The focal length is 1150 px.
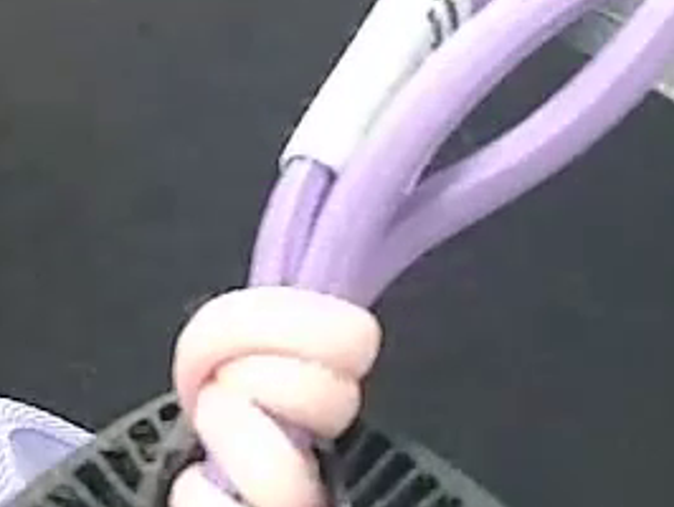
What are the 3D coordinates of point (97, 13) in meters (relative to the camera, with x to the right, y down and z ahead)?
(-0.095, -0.095, 0.451)

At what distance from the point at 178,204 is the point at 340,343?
298 millimetres

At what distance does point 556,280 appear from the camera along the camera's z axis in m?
0.41

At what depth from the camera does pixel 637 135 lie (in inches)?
17.88

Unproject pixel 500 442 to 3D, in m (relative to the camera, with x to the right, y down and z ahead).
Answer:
(0.051, 0.059, 0.362)

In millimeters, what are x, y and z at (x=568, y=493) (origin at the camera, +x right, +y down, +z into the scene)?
(71, 73, 355)

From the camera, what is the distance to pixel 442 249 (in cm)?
40.5

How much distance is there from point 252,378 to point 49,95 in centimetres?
33.6

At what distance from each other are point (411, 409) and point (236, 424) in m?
0.26

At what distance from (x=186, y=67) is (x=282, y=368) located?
0.35 meters

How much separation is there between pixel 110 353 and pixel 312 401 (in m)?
0.26

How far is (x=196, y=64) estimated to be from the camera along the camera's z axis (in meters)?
0.44

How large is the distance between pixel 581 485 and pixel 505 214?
10.6 cm

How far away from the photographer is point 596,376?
1.255 ft

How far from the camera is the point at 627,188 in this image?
0.44 m

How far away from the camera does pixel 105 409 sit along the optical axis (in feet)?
1.14

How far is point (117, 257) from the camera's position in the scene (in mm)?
383

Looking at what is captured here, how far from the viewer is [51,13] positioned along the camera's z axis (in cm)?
44.7
